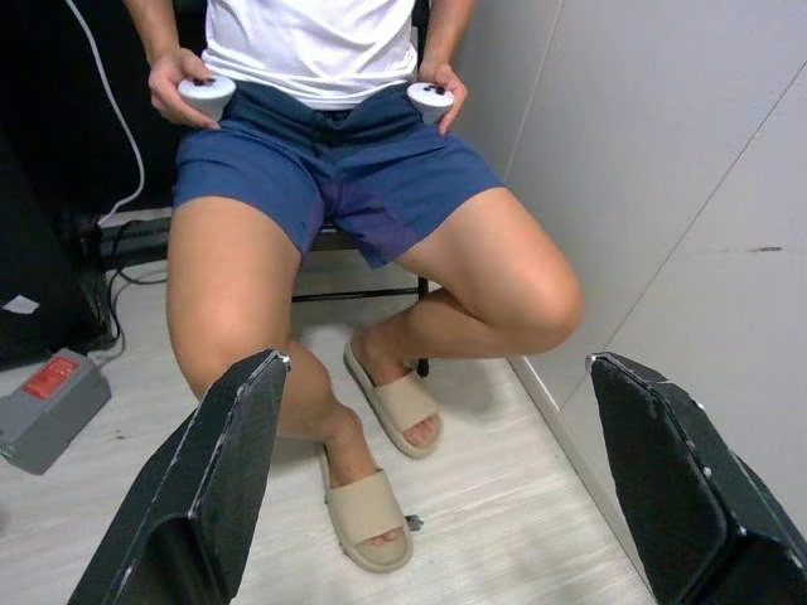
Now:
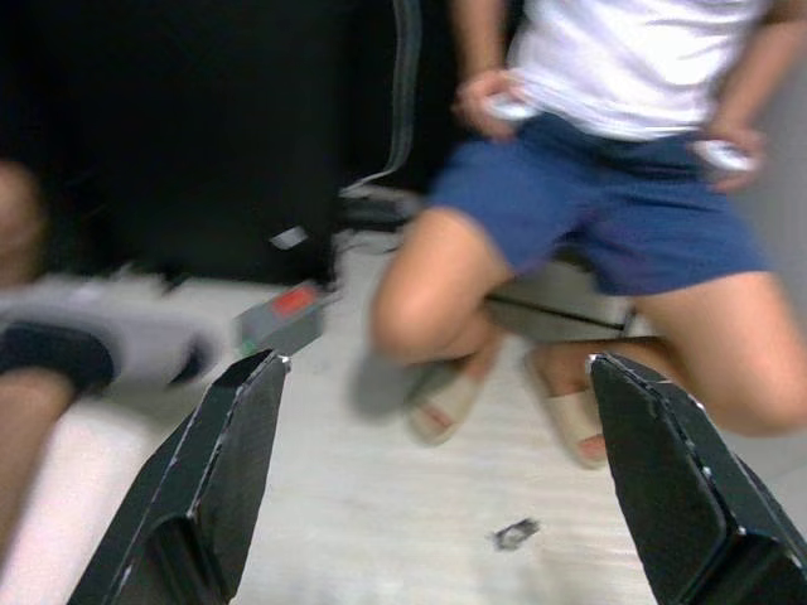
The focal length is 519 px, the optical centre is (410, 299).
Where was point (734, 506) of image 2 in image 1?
on the gripper
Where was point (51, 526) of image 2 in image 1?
out of view
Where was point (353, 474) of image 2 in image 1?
hidden
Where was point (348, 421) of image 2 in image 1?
hidden
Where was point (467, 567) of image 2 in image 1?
[331, 585]
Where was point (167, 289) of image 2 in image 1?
out of view
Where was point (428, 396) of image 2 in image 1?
hidden
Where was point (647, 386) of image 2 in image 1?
on the gripper
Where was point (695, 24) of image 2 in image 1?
out of view
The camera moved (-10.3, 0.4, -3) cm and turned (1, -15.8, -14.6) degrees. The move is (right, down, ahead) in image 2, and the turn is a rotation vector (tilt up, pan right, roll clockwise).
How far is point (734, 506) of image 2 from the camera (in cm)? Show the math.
In image 1: it moves with the camera, so can't triangulate
Depth ≈ 6.8 cm
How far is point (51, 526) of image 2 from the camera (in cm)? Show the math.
In image 1: out of view, so can't triangulate
Depth ≈ 47.4 cm
